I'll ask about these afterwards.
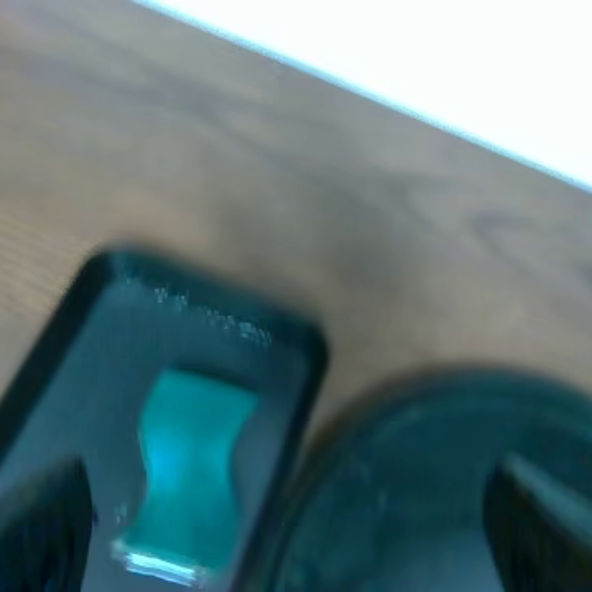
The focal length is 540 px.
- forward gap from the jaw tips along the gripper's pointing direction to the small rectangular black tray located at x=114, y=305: 29.1cm.
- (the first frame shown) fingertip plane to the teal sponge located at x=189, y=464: 18.9cm.
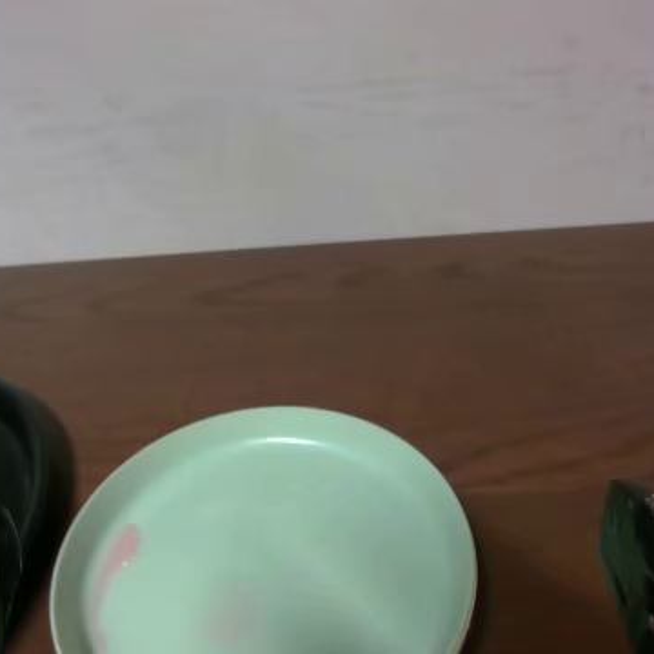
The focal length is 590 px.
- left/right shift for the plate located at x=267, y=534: 1.3cm left.
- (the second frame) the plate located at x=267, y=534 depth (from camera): 29.7cm.
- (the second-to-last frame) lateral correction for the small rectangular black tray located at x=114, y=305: Left.
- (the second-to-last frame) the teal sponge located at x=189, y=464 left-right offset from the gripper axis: 6.2cm left.
